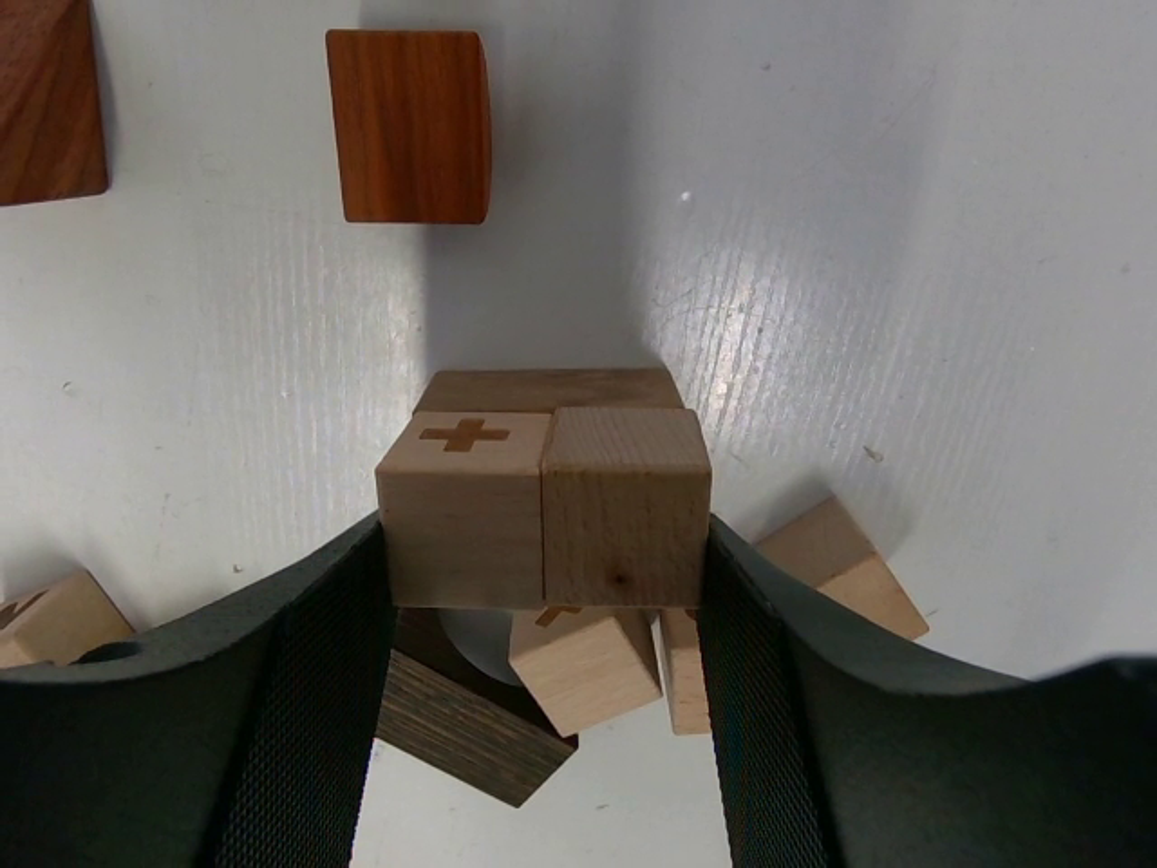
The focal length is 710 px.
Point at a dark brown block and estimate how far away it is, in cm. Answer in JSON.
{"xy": [411, 91], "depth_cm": 13.8}
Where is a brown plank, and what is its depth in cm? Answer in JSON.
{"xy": [617, 387], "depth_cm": 16.8}
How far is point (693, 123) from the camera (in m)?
0.157
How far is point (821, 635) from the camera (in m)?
0.083
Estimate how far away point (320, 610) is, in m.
0.100
